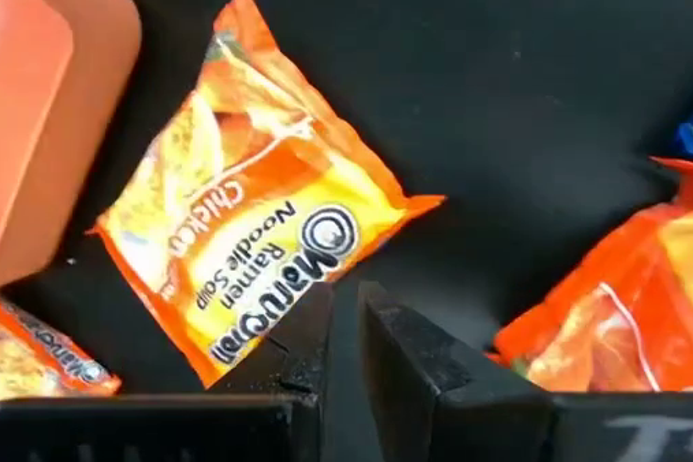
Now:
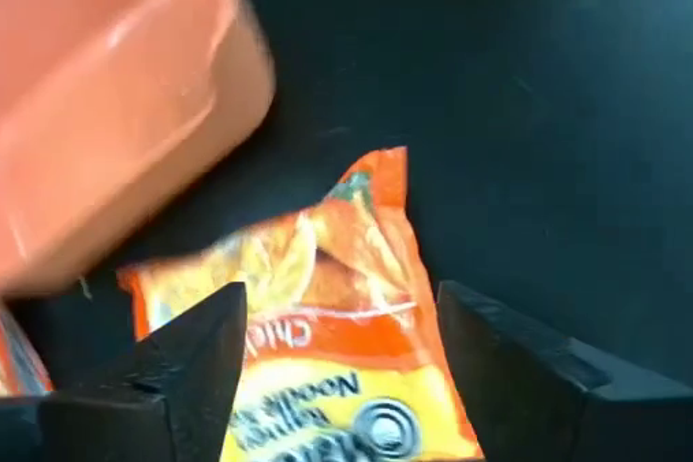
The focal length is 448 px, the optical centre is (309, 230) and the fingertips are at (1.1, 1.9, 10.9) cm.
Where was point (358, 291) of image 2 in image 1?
[258, 130]
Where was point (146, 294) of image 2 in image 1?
[109, 231]
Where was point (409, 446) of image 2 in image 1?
[350, 234]
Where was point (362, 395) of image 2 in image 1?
[298, 214]
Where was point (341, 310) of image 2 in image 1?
[254, 155]
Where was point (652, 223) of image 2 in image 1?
out of view
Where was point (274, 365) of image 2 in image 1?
[224, 230]
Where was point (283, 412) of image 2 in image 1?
[246, 261]
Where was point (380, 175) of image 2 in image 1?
[241, 26]
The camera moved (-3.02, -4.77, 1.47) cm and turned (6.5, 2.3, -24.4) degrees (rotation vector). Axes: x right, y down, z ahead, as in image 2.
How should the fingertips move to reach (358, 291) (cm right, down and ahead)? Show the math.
In image 1: (258, 130)
Lens distortion: small
Corrected for the turn = (258, 130) rotated by (-6.5, -2.3, 24.4) degrees = (276, 165)
Parallax in y = 165 - 291 = -126 px
Pixels from centre = 165 - 230 = -65 px
Depth = (focal length * move down - pixels from centre * move ahead) / parallax = (448 * (-4.77) - (-65) * 1.47) / (-126) = (-2136.96 - (-95.55)) / (-126) = -2041.41 / (-126) = 16.2 cm
Right of the camera = (x - centre x) * depth / focal length = (358 - 309) * 16.2 / 448 = 1.8 cm
Down from the camera = (y - centre y) * depth / focal length = (291 - 230) * 16.2 / 448 = 2.2 cm
Offset = (right, down, depth) - fingertips = (1.8, 2.2, 16.2) - (1.1, 1.9, 10.9) = (0.7, 0.3, 5.3) cm
Between the fingers? no
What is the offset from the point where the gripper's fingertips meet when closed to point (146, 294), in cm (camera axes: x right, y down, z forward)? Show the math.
In image 1: (109, 231)
Lens distortion: small
Corrected for the turn = (109, 231) rotated by (-6.5, -2.3, 24.4) degrees = (96, 193)
Parallax in y = 193 - 294 = -101 px
Pixels from centre = 193 - 230 = -37 px
Depth = (focal length * move down - pixels from centre * move ahead) / parallax = (448 * (-4.77) - (-37) * 1.47) / (-101) = (-2136.96 - (-54.39)) / (-101) = -2082.57 / (-101) = 20.6 cm
Right of the camera = (x - centre x) * depth / focal length = (146 - 309) * 20.6 / 448 = -7.5 cm
Down from the camera = (y - centre y) * depth / focal length = (294 - 230) * 20.6 / 448 = 2.9 cm
Offset = (right, down, depth) - fingertips = (-7.5, 2.9, 20.6) - (1.1, 1.9, 10.9) = (-8.6, 1.0, 9.7) cm
Between the fingers? no
